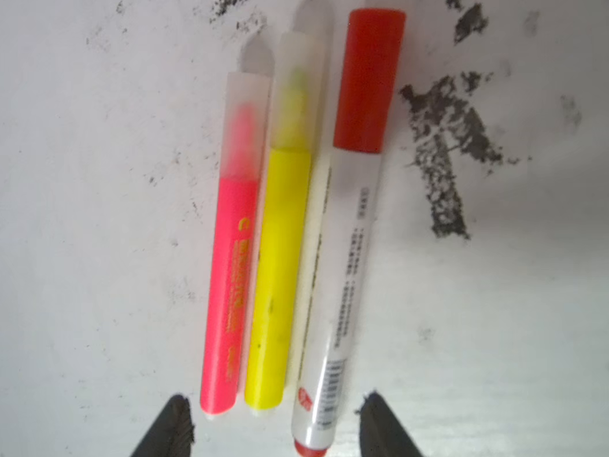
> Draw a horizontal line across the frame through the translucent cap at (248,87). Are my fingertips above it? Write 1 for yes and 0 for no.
0.
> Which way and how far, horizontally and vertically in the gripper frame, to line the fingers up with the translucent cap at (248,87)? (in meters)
It's 0.010 meters left and 0.057 meters up in the gripper's frame.
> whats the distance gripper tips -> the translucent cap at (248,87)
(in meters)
About 0.098 meters.
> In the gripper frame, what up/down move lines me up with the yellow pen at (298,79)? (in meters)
The gripper's vertical error to the yellow pen at (298,79), expressed in its own frame, is 0.061 meters up.
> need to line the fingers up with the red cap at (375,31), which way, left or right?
Right, as far as I can tell.
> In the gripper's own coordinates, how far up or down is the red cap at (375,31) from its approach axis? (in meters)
For the arm to point straight at the red cap at (375,31), its up/down shift in the end effector's frame is 0.077 meters up.
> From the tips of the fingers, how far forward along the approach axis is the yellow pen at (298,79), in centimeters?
Approximately 7.2 centimeters.
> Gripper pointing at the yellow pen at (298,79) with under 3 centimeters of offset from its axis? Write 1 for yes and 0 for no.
0
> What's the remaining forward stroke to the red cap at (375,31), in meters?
The red cap at (375,31) is 0.055 meters ahead.
